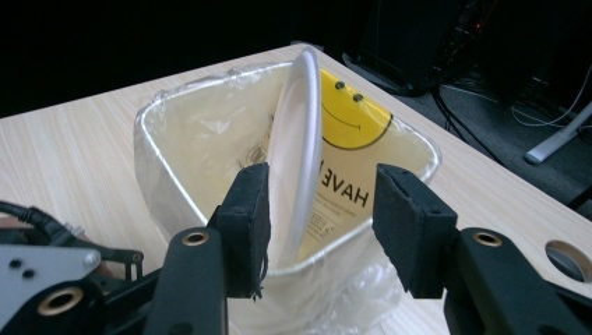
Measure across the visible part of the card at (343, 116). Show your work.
Real span ~ 4.6 cm
Opposite edges: (327, 140), (359, 93)
Span in pixels = sqrt((359 - 327)**2 + (140 - 93)**2) = 57 px
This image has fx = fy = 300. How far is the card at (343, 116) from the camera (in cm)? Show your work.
Depth = focal length * real span / span in pixels = 300 * 4.6 / 57 = 24.2 cm
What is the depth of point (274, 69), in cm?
26.2
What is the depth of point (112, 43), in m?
1.126
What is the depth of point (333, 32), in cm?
153.6
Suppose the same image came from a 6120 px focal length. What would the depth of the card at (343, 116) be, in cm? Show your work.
Depth = focal length * real span / span in pixels = 6120 * 4.6 / 57 = 493.9 cm
